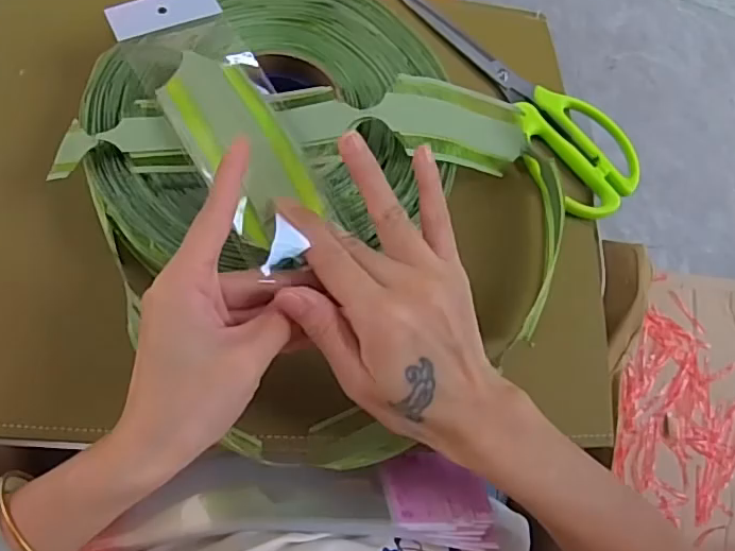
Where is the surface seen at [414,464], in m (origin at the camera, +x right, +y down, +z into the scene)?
(0.032, 0.118, 0.401)

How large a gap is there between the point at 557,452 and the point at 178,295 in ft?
0.649

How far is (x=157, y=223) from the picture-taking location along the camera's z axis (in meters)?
0.337

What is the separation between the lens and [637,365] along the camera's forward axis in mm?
637

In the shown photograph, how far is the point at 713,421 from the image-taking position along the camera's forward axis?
2.146 feet

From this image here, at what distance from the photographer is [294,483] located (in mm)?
385

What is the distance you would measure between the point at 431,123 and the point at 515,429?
0.591 ft

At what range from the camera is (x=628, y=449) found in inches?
24.37

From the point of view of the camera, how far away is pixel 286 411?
1.224 feet

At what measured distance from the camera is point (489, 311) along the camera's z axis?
415 mm

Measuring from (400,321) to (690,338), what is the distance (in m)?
0.516

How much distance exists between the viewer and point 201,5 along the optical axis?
0.381 m

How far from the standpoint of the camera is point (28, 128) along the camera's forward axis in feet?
1.282

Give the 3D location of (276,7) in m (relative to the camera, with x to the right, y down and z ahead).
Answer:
(-0.053, -0.177, 0.400)

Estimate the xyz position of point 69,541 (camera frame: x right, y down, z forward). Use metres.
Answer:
(-0.137, 0.124, 0.264)
